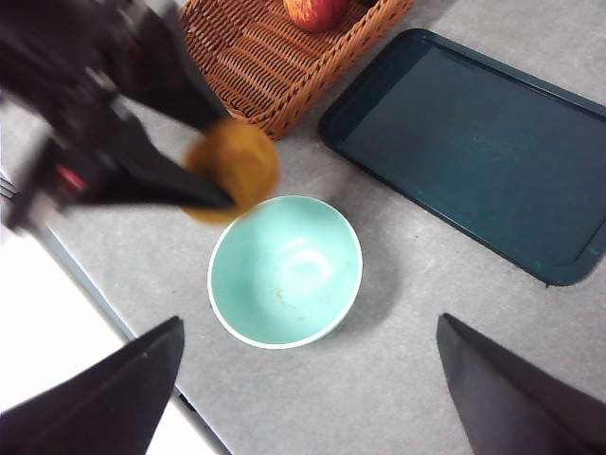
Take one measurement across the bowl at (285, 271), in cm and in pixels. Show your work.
Real size ≈ 12.0 cm
Opposite edges: (217, 318), (353, 230)
Size in the image = sqrt((353 - 217)^2 + (318 - 230)^2) = 162 px
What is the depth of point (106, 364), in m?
0.093
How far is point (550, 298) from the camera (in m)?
0.322
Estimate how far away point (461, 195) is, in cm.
36.7
